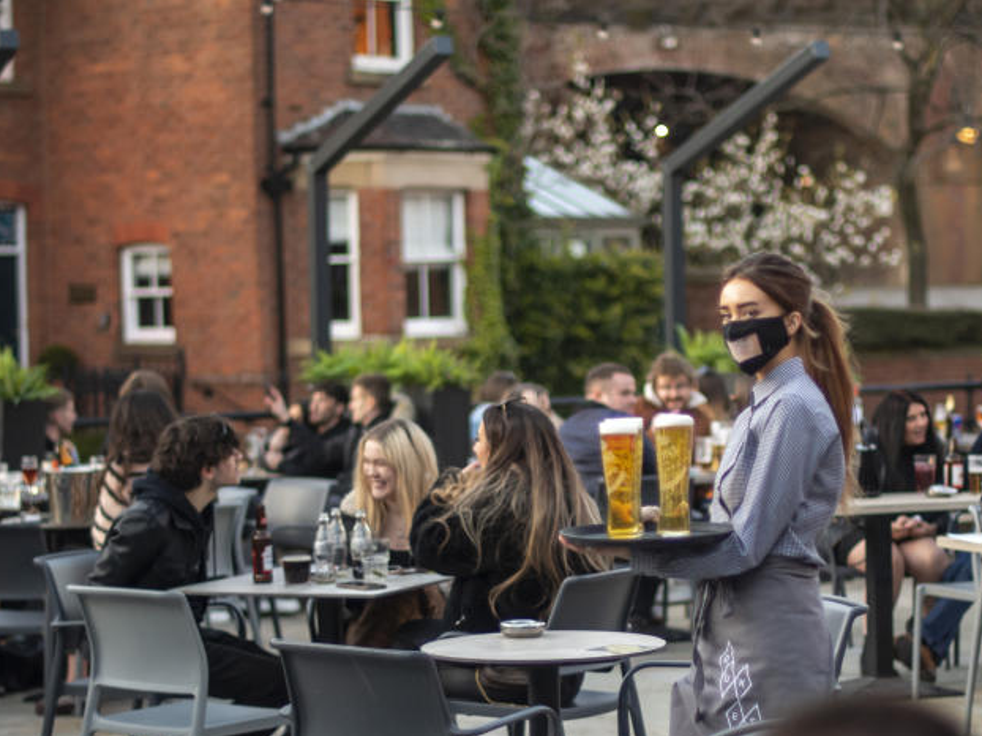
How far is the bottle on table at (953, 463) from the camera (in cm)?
1843.7
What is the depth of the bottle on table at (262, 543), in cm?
1340.4
